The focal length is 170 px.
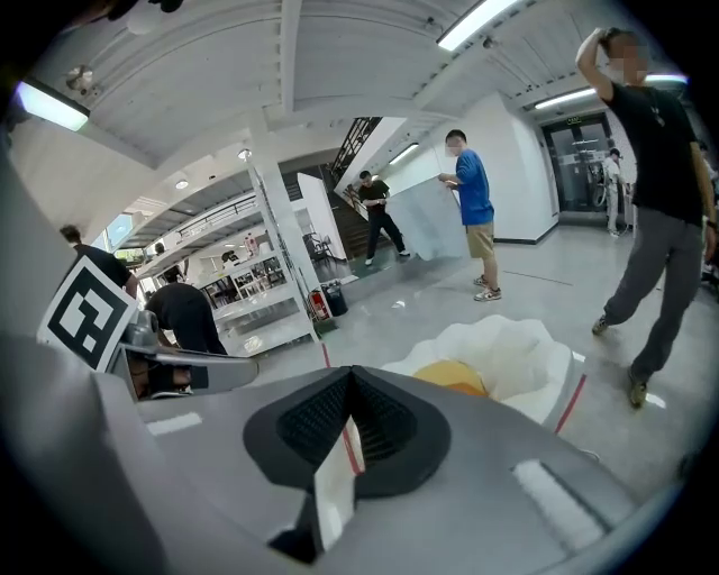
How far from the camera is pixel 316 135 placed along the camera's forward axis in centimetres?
575.7

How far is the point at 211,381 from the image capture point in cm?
10.5

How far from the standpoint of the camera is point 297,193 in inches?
280.33

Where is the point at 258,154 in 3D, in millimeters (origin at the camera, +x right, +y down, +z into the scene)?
(-1118, -1480, 1485)

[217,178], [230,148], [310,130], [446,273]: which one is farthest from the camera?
[310,130]

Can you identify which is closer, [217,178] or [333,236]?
[217,178]

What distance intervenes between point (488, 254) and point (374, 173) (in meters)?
5.424

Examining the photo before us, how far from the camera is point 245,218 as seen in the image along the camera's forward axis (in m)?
1.398

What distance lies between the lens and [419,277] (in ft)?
7.955

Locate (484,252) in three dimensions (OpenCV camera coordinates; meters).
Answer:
(1.180, -0.300, 1.343)

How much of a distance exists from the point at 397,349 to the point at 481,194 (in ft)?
4.950

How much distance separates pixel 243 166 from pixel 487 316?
2.498m

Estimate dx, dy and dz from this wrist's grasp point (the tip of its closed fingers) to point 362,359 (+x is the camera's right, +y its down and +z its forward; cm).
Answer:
(4.5, 54.4, 116.6)

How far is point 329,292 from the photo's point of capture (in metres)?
2.155

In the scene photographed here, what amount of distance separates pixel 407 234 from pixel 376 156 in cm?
320.0

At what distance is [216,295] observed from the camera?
2966mm

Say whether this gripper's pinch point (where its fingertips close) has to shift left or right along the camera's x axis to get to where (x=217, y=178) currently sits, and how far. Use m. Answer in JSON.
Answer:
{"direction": "left", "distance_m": 1.231}

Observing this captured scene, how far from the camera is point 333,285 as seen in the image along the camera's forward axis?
2.214 m

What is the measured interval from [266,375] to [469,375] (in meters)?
1.591

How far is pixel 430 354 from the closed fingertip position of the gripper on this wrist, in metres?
0.902

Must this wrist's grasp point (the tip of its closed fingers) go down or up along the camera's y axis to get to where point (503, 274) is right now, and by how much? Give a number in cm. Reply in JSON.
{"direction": "up", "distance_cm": 17.3}

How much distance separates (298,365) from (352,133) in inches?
238.91

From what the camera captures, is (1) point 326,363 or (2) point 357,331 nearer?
(1) point 326,363

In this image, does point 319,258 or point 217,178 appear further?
point 319,258

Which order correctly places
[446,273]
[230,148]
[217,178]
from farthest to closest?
[230,148], [446,273], [217,178]

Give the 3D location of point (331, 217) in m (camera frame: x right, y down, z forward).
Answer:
(-0.591, -1.563, 3.764)

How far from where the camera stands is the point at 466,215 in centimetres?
132.3
